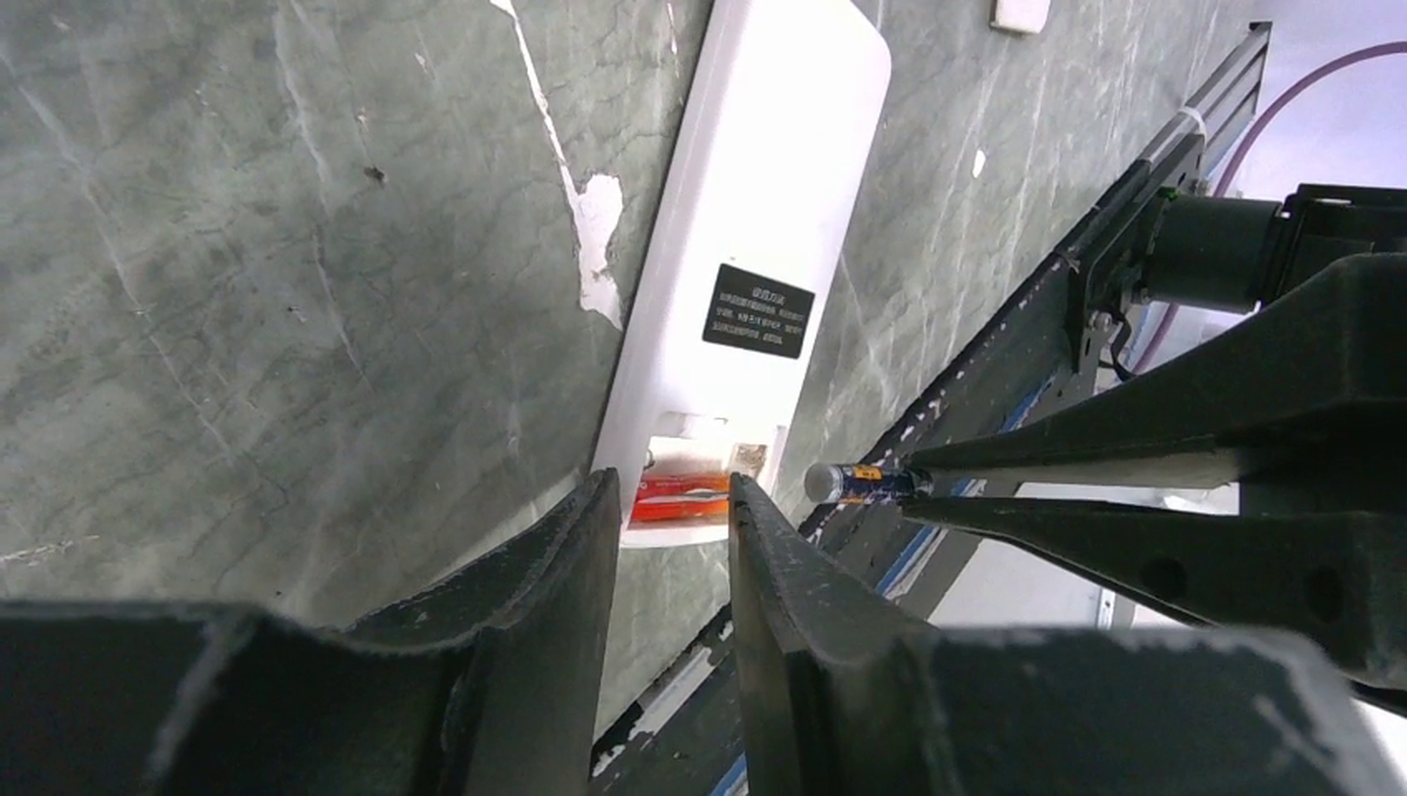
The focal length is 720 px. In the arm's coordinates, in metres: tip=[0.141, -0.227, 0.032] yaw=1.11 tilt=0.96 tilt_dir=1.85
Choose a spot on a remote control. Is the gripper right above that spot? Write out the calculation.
Remote control: at (747, 249)
Going straight down, the gripper lands at: (639, 472)
Error right in the image ≈ 0.027 m
Error up in the image ≈ 0.047 m
Image right, in the arm's axes = (cos(yaw), sin(yaw)) = (cos(1.11), sin(1.11)) = (0.445, 0.896)
Image up, in the arm's axes = (-sin(yaw), cos(yaw)) = (-0.896, 0.445)
Move = error right × image right + error up × image up = 0.027 × (0.445, 0.896) + 0.047 × (-0.896, 0.445) = (-0.030, 0.045) m
Goal = tip + move = (0.141, -0.227) + (-0.030, 0.045) = (0.111, -0.182) m
Distance to move = √((-0.030)² + 0.045²) = 0.054 m
Lined up (within 0.02 m)? 0.054 ≥ 0.02, so no
